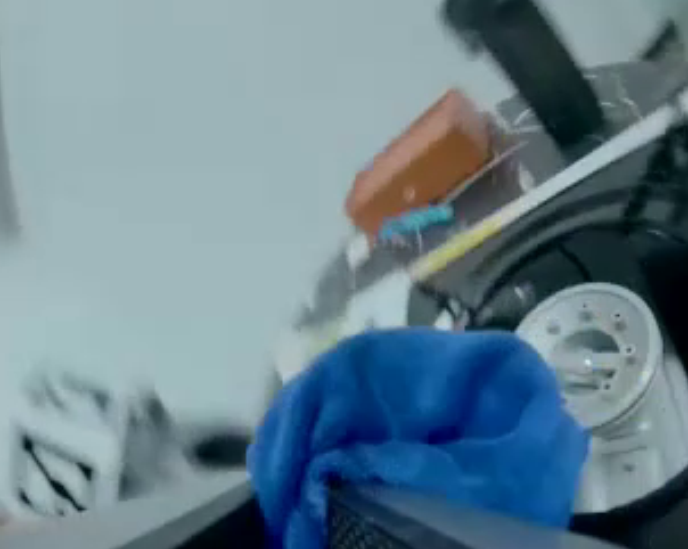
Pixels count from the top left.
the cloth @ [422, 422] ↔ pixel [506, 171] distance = 0.390 m.
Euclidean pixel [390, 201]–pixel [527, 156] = 0.222 m.
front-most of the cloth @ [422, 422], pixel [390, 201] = The cloth @ [422, 422].
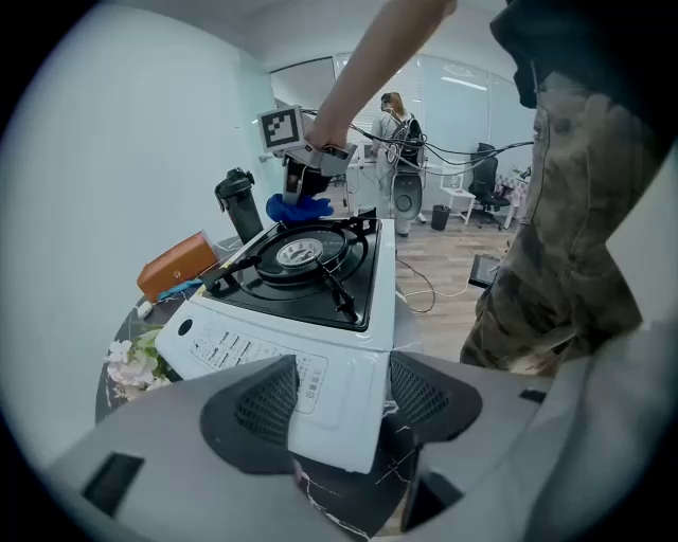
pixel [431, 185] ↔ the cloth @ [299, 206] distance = 2.549 m.
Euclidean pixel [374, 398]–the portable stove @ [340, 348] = 0.047 m.
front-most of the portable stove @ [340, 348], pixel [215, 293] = The portable stove @ [340, 348].
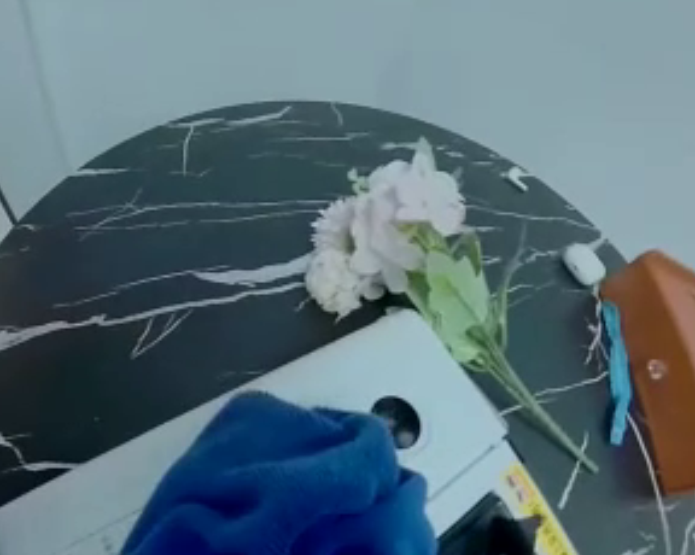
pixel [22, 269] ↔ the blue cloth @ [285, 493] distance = 0.279 m.
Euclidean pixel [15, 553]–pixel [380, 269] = 0.236 m.
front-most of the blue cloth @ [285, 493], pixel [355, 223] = The blue cloth @ [285, 493].
